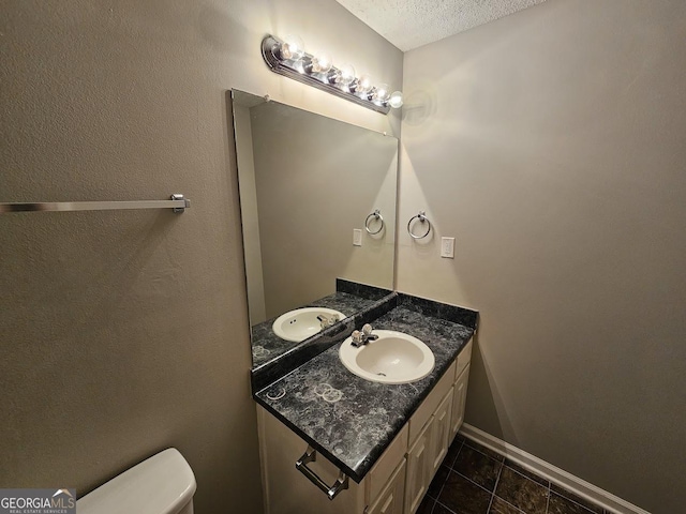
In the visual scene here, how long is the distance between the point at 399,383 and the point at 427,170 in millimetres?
1210

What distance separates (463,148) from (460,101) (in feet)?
0.82

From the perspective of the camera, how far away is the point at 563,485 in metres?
1.54

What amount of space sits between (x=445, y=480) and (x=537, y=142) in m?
1.85

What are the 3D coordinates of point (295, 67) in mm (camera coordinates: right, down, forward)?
(-185, -733, 1097)

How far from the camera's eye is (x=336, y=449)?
34.6 inches

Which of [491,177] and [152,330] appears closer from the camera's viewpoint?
[152,330]

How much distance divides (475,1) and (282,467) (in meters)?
2.13

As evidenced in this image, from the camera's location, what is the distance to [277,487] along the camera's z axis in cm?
119

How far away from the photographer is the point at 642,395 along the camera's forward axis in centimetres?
128

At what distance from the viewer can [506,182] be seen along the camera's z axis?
4.81ft

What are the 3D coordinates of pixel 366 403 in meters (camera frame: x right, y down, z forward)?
(0.09, 0.55, 1.07)

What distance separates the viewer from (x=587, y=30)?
1.18m

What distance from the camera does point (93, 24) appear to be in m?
0.67

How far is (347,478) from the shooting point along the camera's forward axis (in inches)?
33.5

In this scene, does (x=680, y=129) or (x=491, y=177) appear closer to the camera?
(x=680, y=129)

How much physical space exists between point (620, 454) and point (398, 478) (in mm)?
1186

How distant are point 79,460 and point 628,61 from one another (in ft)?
7.55

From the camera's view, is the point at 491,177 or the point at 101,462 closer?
the point at 101,462

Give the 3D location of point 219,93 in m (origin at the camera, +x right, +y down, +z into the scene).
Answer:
(-0.40, -0.53, 0.92)

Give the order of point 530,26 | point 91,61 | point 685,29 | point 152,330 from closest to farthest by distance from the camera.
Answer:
point 91,61, point 152,330, point 685,29, point 530,26

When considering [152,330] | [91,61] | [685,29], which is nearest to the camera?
[91,61]

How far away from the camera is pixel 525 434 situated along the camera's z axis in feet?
5.36
